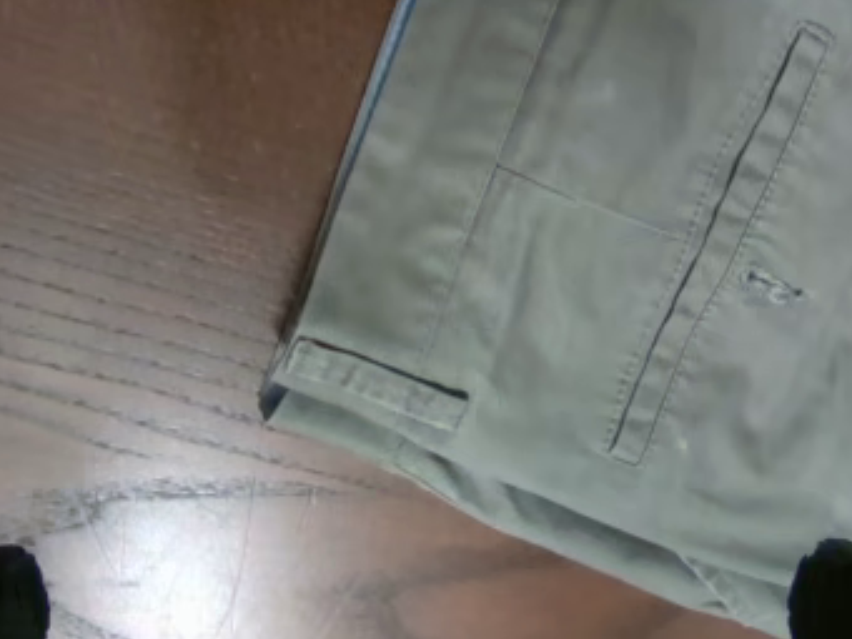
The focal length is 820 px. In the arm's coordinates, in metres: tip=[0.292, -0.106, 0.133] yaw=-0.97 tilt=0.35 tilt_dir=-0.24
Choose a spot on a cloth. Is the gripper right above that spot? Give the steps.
Cloth: pixel (763, 276)
Going straight down, the gripper lands at: (295, 326)
Gap right in the image: about 0.140 m
Gap up in the image: about 0.007 m
Image right, in the arm's axes = (cos(yaw), sin(yaw)) = (cos(-0.97), sin(-0.97)) = (0.565, -0.825)
Image up, in the arm's axes = (-sin(yaw), cos(yaw)) = (0.825, 0.565)
Move = gap right * image right + gap up * image up = 0.140 * (0.565, -0.825) + 0.007 * (0.825, 0.565) = (0.085, -0.112) m
New position = tip + move = (0.292, -0.106) + (0.085, -0.112) = (0.377, -0.218) m
Distance to move = sqrt(0.085^2 + (-0.112)^2) = 0.141 m
Lined up (within 0.02 m)? 0.141 >= 0.02, so no
